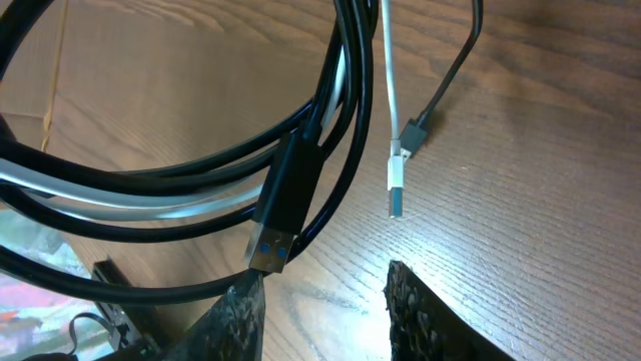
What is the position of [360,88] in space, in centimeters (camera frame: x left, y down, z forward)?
(-1.4, -2.9, 10.3)

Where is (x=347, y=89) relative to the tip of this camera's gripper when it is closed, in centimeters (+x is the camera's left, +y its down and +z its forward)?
(-1.0, -6.3, 0.8)

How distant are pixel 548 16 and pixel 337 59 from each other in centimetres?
17.2

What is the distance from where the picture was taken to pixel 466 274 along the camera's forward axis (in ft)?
0.718

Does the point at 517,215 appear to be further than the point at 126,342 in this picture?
No

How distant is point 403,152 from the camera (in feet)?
0.795

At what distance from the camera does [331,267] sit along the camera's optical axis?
0.924 ft

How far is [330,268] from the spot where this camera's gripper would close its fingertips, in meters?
0.193

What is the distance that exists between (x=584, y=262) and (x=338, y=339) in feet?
0.614

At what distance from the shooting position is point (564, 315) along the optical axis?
0.188m

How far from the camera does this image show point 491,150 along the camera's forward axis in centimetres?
21.0

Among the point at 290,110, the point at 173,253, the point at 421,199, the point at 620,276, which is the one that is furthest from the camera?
the point at 173,253

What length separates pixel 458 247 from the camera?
0.222 m

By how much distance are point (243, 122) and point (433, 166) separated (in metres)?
0.203

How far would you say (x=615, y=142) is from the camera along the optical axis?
17.6 cm

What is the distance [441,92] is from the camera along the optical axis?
0.746ft

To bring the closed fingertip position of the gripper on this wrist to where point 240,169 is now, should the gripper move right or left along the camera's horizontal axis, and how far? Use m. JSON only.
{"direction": "left", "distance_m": 0.022}

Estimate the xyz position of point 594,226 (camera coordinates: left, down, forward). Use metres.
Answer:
(-0.155, 0.026, 0.181)

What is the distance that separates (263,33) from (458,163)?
23.0cm

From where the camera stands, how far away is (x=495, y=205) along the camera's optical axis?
8.23 inches

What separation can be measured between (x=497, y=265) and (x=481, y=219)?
0.100ft

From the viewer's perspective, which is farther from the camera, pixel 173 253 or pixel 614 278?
pixel 173 253

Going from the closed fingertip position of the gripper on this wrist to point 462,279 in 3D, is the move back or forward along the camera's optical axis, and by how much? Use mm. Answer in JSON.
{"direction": "forward", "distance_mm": 125}

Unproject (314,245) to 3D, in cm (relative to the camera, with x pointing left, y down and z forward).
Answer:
(0.2, 5.9, 29.2)

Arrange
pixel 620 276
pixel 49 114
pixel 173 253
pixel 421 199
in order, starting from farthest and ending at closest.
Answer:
pixel 49 114 → pixel 173 253 → pixel 421 199 → pixel 620 276
